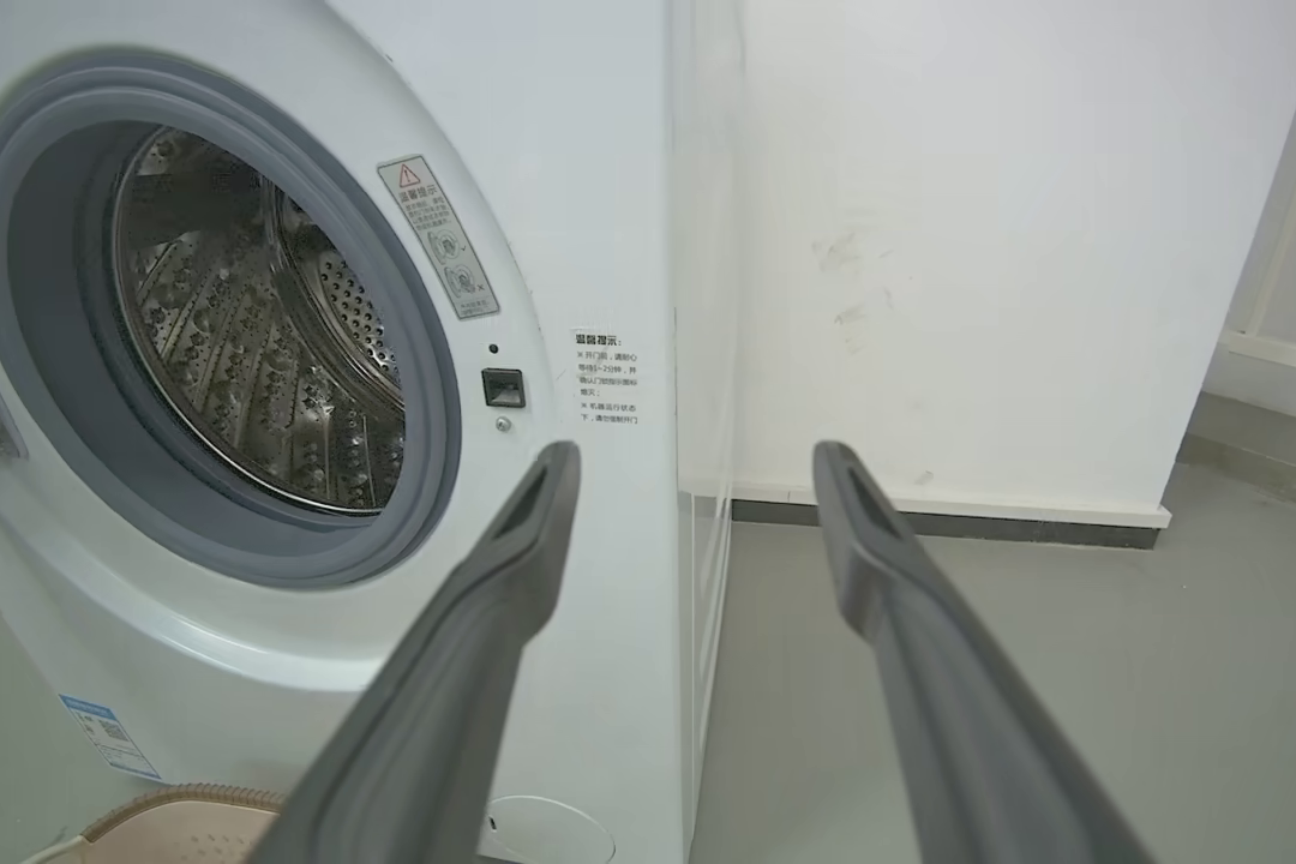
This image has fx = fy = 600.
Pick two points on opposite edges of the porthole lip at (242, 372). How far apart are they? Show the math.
True size: about 32.8 cm
Opposite edges: (50, 68), (371, 575)
Size in the image = sqrt((371 - 50)^2 + (575 - 68)^2) = 600 px
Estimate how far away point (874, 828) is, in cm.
55.1
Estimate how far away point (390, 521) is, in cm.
37.1
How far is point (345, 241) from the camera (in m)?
0.296
